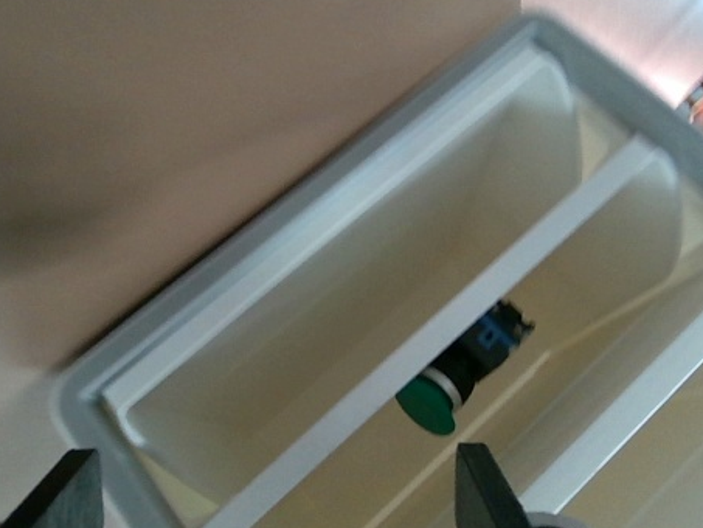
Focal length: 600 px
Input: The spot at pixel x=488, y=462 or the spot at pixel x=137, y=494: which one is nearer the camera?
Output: the spot at pixel x=488, y=462
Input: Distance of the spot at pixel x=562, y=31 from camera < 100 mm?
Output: no
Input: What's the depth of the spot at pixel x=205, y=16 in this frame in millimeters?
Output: 147 mm
